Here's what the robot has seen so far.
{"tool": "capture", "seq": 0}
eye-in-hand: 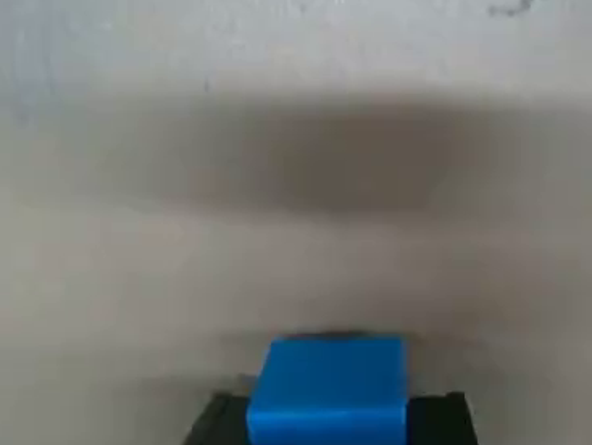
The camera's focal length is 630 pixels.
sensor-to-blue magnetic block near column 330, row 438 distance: 126 mm.
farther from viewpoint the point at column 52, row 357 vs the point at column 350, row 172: The point at column 52, row 357.
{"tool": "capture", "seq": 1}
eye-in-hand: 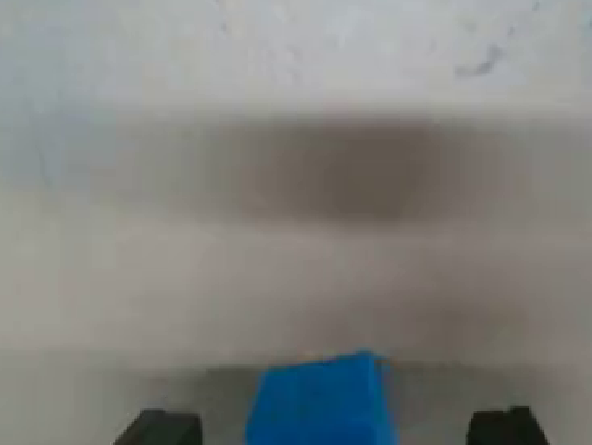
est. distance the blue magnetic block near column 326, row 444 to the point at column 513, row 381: 66 mm.
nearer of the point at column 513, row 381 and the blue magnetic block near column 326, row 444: The blue magnetic block near column 326, row 444.
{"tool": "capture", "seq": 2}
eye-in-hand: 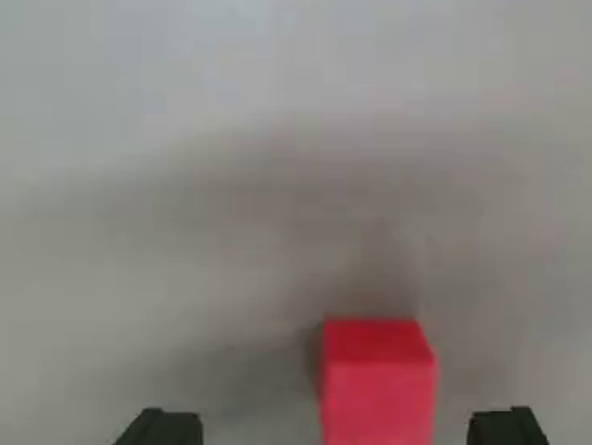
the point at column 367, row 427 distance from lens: 195 mm.
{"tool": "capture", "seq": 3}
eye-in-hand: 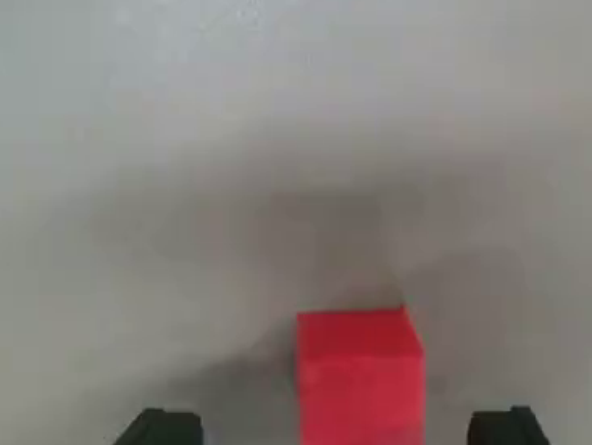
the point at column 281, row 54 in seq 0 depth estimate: 156 mm.
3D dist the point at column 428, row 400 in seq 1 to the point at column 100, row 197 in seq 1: 116 mm.
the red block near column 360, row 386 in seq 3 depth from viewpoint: 166 mm.
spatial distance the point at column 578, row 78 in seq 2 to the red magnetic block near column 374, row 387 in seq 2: 124 mm.
